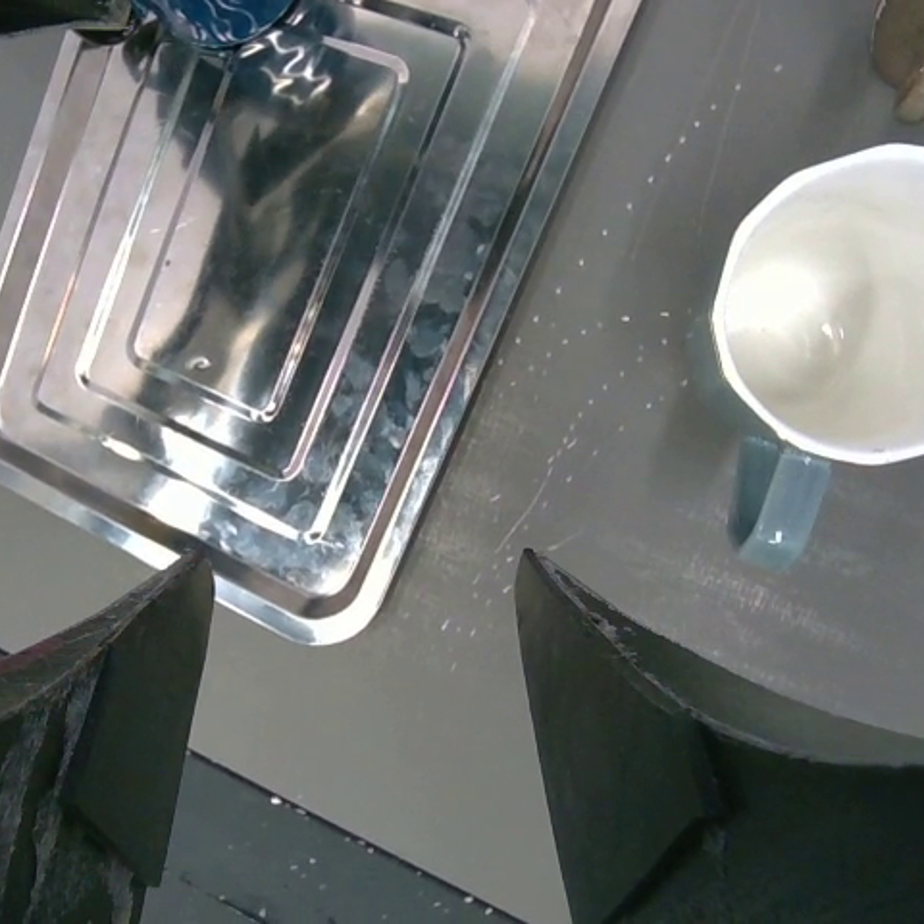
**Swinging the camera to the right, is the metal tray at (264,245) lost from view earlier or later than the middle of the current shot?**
earlier

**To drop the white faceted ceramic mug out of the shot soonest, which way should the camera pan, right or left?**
left

